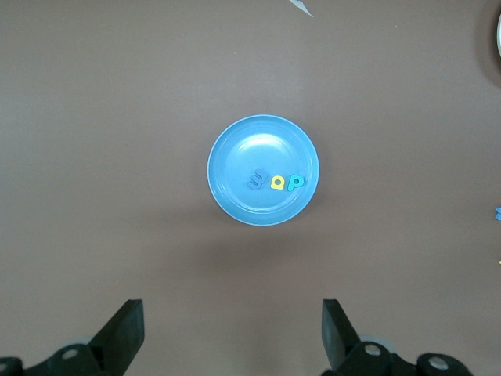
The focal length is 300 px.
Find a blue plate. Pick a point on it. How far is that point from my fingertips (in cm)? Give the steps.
Where the fingertips would meet: at (233, 306), depth ≈ 16.4 cm
Blue plate: at (263, 168), depth ≈ 55.3 cm
Forward = object depth - fingertip depth = 55.3 - 16.4 = 38.9 cm
Right of the fingertips ≈ 2.9 cm
Down from the fingertips ≈ -10.3 cm
Total distance = √(forward² + right² + down²) = √(38.9² + 2.9² + (-10.3)²) = 40.3 cm
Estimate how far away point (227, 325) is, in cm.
60.8
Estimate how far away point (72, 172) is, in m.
0.549
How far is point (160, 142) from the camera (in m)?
0.545
